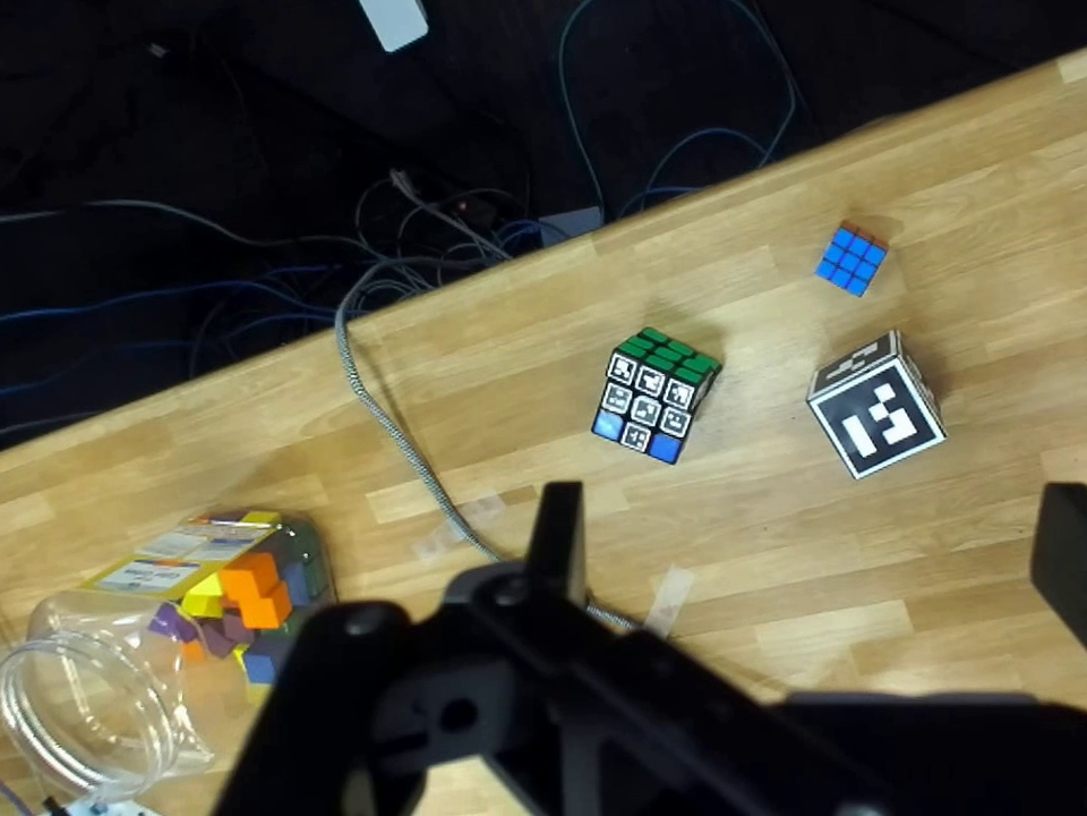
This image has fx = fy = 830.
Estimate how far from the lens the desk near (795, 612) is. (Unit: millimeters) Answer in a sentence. Measured from the camera, the desk near (795, 612) is 580 millimeters away.
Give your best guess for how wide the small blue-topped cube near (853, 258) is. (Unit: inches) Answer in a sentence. To grasp the small blue-topped cube near (853, 258), the gripper must open about 1.2 inches.
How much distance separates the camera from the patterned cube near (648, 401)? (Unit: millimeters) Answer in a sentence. The camera is separated from the patterned cube near (648, 401) by 489 millimeters.
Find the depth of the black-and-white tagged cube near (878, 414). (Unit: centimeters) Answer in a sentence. Seen from the camera, the black-and-white tagged cube near (878, 414) lies at a depth of 46.3 centimeters.
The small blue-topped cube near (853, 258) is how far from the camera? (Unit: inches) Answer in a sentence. The small blue-topped cube near (853, 258) lies at roughly 18.3 inches from the camera.
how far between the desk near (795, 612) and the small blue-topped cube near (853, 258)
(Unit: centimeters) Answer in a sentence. Between the desk near (795, 612) and the small blue-topped cube near (853, 258), the distance is 25.4 centimeters.
